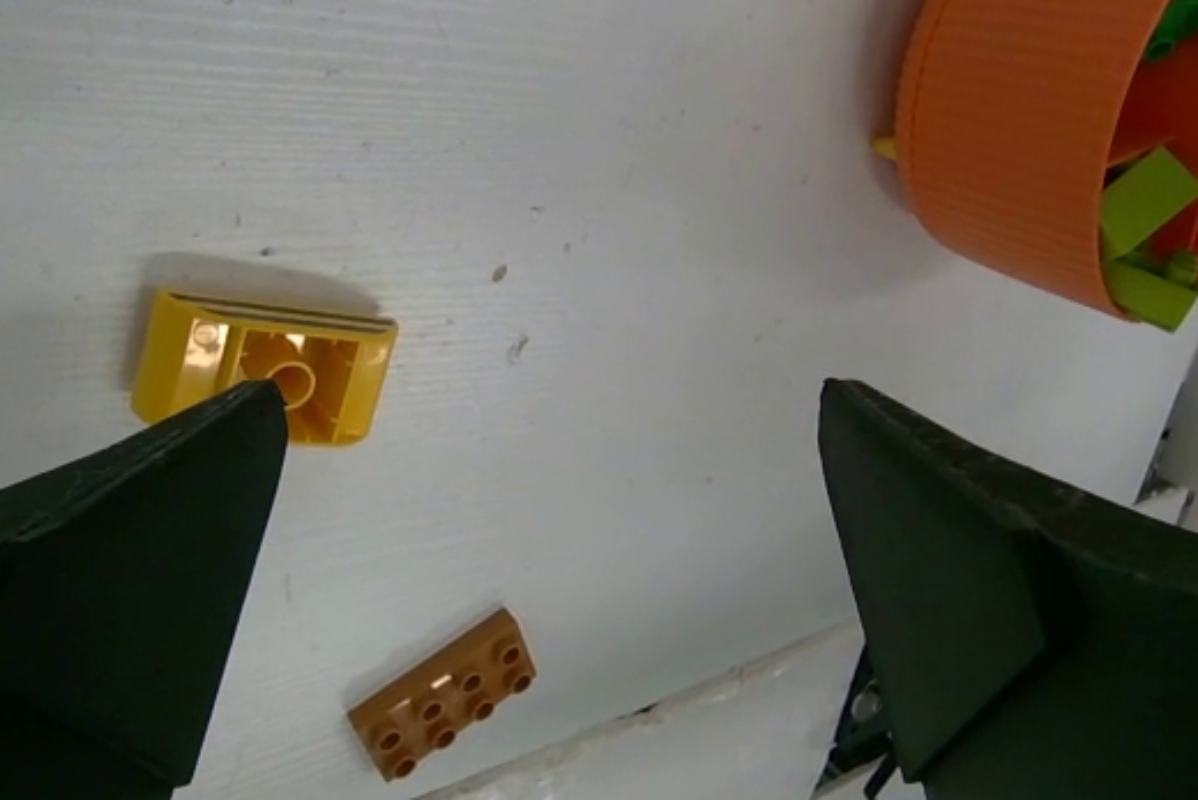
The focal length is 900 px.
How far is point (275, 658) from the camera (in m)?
0.276
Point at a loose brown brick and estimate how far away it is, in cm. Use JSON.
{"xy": [445, 690], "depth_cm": 31.0}
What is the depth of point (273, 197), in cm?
22.7
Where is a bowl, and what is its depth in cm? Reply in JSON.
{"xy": [1026, 81], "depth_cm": 28.0}
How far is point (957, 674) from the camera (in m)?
0.096
